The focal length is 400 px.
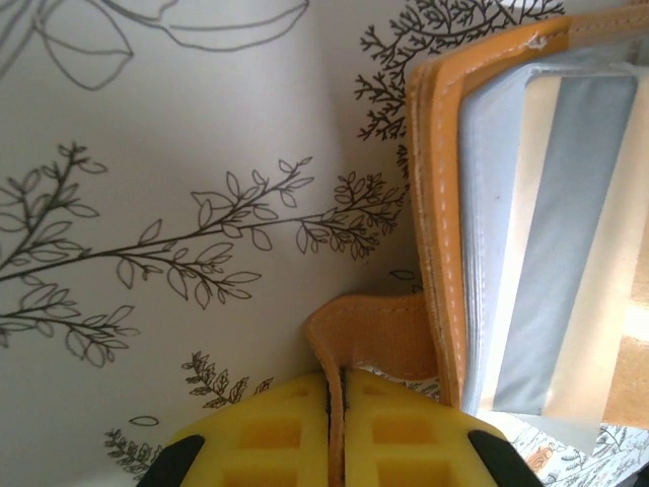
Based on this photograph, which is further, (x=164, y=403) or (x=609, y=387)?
(x=609, y=387)

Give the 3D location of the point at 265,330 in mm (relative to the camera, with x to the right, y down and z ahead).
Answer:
(-12, 17, 77)

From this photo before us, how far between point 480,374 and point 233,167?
65 mm

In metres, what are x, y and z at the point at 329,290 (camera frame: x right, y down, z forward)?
(0.000, 0.010, 0.081)

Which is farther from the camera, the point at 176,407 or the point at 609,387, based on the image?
the point at 609,387

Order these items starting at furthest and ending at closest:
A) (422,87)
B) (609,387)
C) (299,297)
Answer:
1. (609,387)
2. (299,297)
3. (422,87)

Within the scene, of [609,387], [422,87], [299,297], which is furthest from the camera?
[609,387]

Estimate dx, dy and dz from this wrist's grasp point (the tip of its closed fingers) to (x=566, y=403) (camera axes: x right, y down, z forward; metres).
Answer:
(0.061, 0.007, 0.009)

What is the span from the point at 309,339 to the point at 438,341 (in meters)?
0.026

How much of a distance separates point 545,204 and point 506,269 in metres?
0.015

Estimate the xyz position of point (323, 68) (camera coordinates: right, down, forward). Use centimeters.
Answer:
(-0.1, -2.7, 6.2)

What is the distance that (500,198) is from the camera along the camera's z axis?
69 mm

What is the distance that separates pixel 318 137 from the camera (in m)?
0.066

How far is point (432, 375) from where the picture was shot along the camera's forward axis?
9.2 centimetres

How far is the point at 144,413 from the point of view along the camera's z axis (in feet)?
0.237

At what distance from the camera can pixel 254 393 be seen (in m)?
0.083

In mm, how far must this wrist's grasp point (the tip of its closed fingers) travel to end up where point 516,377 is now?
44

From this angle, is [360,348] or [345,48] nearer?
[345,48]

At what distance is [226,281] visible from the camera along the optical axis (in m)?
0.069

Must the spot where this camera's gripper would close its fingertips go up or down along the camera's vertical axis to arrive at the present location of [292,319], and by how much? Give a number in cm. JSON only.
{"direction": "up", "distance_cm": 1.9}

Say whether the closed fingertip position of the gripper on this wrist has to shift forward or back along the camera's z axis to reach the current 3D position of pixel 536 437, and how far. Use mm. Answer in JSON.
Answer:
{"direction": "forward", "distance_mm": 85}

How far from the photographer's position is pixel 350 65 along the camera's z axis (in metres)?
0.063

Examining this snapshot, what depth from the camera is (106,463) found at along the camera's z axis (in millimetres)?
73

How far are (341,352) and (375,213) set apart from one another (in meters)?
0.031

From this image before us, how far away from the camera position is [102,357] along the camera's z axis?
64mm

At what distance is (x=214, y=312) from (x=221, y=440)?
0.021m

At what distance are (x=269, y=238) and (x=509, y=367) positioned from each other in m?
0.066
